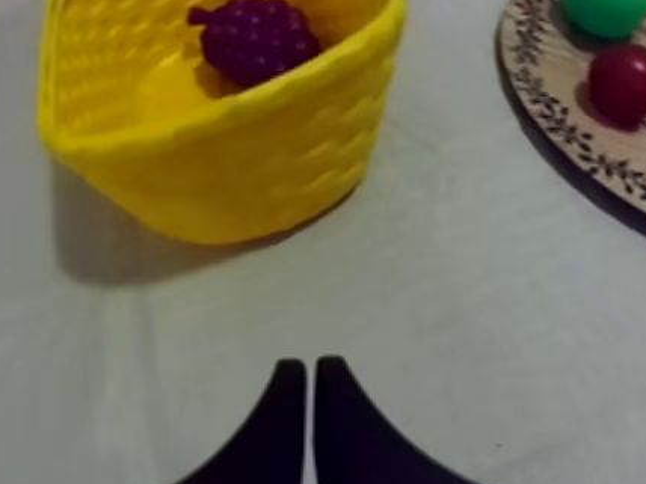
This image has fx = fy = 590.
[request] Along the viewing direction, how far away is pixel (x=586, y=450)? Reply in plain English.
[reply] It's roughly 0.241 m from the lens.
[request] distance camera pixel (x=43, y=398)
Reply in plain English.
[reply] Around 0.302 m.
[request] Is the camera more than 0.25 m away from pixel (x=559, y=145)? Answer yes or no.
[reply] yes
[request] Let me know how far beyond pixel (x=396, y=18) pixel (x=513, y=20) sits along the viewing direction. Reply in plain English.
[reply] Pixel (x=513, y=20) sits 0.139 m further back.
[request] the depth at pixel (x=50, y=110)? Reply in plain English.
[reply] Maybe 0.266 m.
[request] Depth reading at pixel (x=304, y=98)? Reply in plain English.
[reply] Roughly 0.248 m from the viewpoint.
